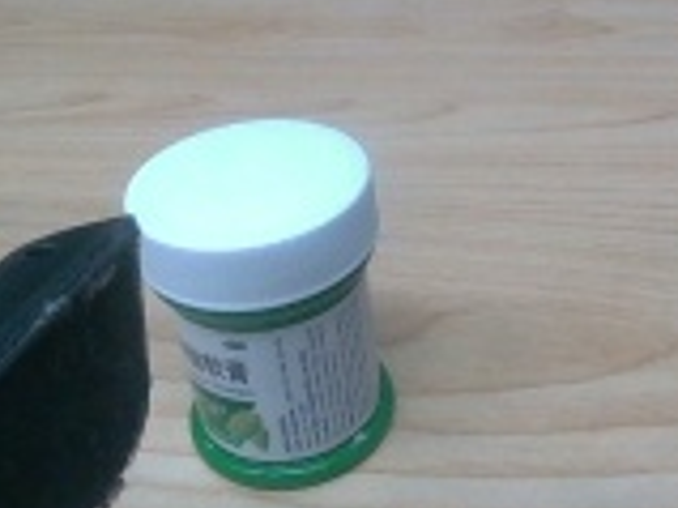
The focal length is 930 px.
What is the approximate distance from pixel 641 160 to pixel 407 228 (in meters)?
0.07

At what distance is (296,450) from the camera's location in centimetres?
16.6

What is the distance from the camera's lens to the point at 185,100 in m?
0.31

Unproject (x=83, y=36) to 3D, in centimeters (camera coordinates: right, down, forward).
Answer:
(-9.7, -8.4, 36.2)

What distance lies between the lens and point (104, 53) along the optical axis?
347mm

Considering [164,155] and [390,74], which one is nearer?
[164,155]

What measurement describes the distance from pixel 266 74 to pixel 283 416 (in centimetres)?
18.0

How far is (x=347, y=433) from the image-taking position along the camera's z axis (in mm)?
170

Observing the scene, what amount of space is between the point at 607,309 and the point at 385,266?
0.174 ft

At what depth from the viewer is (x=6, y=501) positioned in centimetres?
7.1

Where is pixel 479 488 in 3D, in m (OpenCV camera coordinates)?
(0.025, 0.042, 0.165)

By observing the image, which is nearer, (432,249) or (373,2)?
(432,249)

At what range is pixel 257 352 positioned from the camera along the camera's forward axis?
0.499 ft

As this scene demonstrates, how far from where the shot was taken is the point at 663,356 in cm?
18.5

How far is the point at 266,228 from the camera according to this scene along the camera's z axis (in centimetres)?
14.3

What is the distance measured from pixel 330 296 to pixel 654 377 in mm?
73

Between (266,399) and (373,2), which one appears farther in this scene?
(373,2)

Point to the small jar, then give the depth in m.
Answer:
[266, 300], 0.145 m
